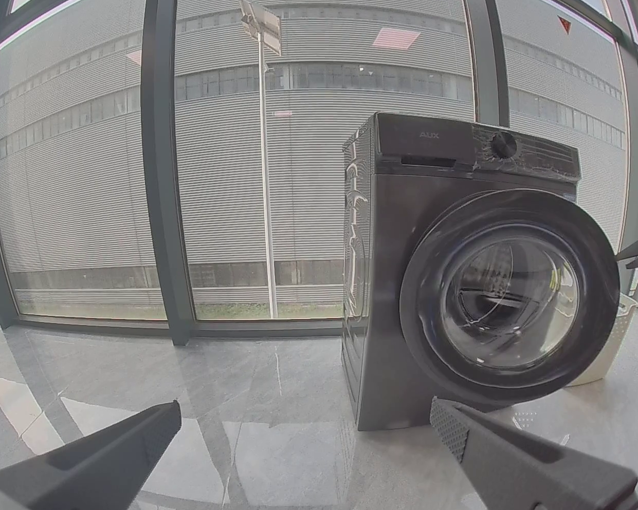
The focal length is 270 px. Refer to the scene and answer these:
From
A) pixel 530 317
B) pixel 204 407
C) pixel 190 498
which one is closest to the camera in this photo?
pixel 190 498

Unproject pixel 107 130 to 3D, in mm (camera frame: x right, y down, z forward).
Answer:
(-986, -612, 977)

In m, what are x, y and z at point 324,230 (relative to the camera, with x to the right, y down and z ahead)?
(0.023, -0.110, 1.189)

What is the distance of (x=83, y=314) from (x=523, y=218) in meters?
2.036

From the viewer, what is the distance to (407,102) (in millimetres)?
1066

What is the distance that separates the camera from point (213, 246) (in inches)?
46.36

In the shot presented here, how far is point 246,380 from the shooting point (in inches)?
36.26

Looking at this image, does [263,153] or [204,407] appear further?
[263,153]

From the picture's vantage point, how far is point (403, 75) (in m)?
1.034

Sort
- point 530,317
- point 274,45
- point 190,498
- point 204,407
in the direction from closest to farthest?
point 190,498 → point 530,317 → point 204,407 → point 274,45

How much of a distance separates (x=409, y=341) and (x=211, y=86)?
122.1 cm

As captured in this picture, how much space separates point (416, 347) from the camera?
0.591m

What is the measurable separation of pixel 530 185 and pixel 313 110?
0.857 metres

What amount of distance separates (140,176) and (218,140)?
40.4cm

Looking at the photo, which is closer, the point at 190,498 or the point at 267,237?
the point at 190,498

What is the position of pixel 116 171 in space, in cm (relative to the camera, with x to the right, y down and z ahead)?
(-94.6, -41.2, 103.3)

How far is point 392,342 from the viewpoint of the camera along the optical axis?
1.980 feet

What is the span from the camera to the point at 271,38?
3.144 ft

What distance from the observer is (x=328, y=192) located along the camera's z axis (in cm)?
114.8

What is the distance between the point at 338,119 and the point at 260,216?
21.16 inches

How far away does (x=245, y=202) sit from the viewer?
1137 millimetres

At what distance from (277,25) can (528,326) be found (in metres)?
1.448
